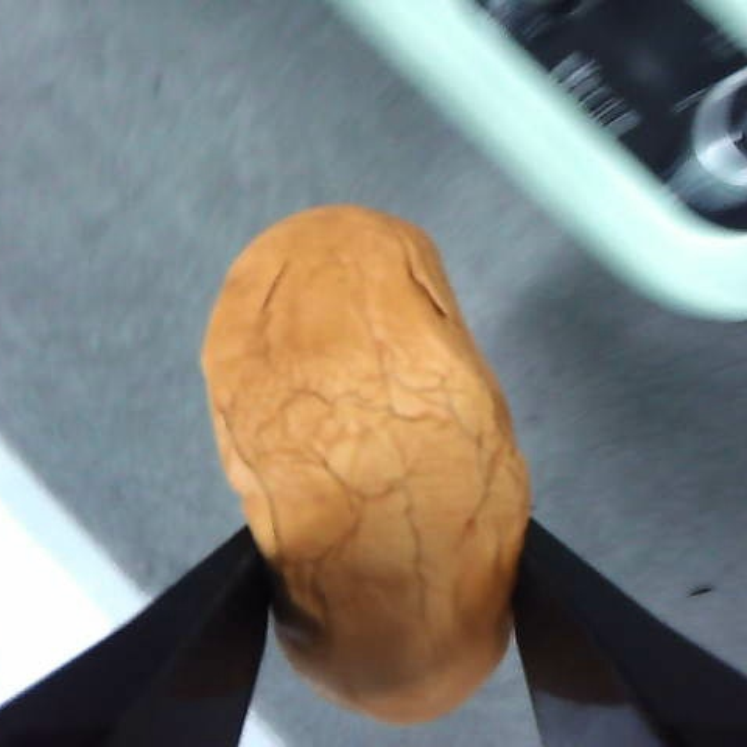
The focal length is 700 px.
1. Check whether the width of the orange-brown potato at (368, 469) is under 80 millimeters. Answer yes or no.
yes
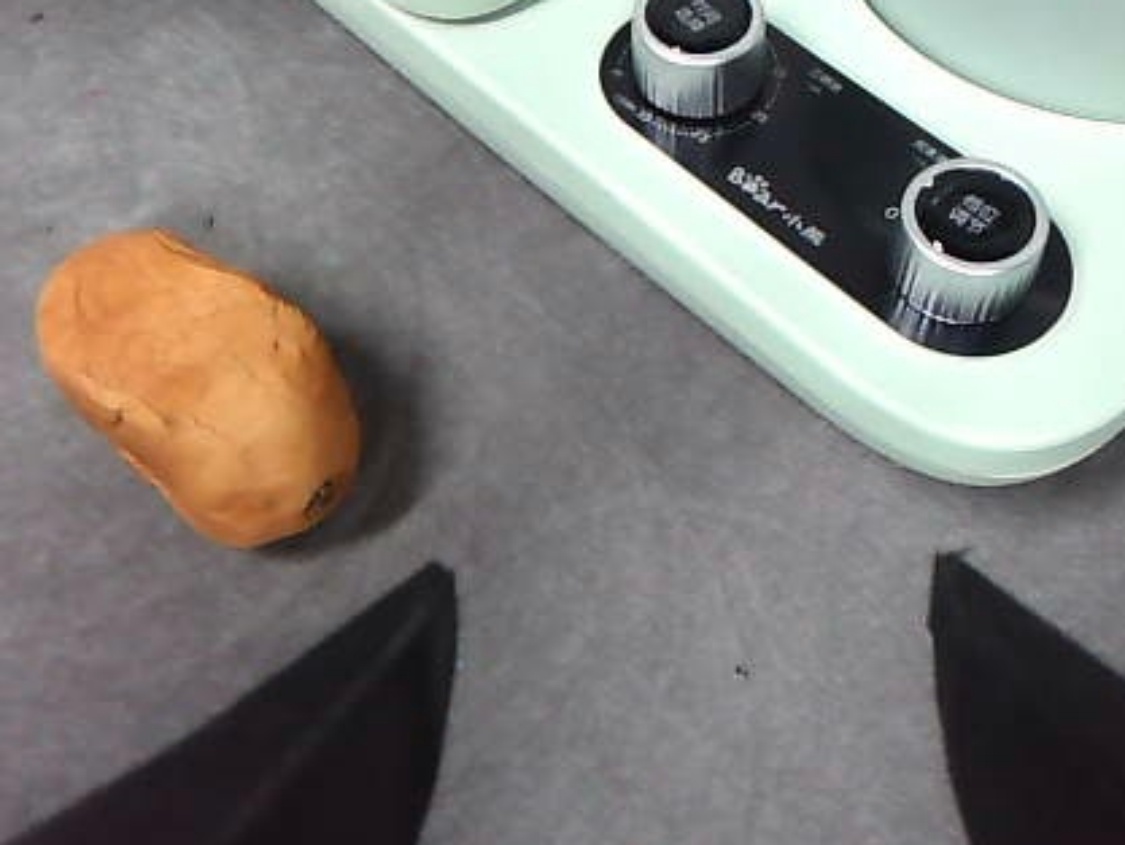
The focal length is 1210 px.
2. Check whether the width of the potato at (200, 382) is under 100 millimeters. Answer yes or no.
yes
